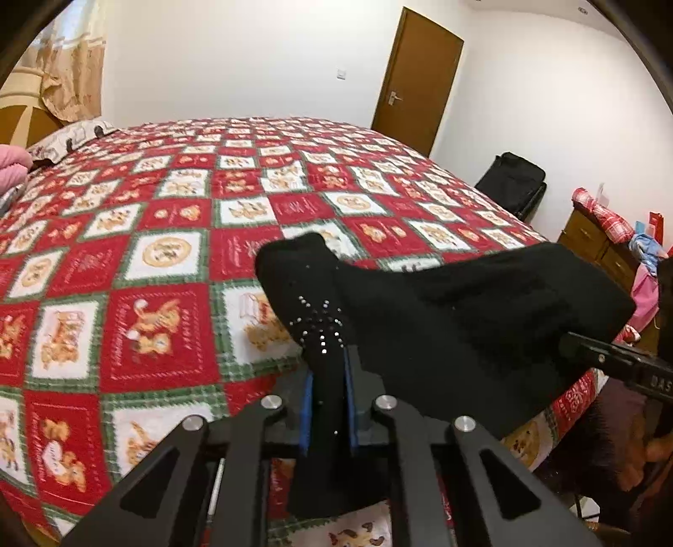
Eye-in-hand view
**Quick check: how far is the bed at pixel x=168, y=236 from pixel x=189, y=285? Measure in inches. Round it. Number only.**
4

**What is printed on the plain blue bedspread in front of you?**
The bedspread isn't plain blue; it has red and white patches with green borders and teddy bears printed on it.

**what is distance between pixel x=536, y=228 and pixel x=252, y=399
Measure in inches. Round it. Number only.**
98

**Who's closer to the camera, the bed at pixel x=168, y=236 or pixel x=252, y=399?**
pixel x=252, y=399

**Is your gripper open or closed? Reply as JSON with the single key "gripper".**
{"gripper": "closed"}

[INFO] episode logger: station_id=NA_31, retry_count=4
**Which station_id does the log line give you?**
The log line gives the station_id as NA_31.

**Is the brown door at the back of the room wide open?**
No, the brown door is shut.

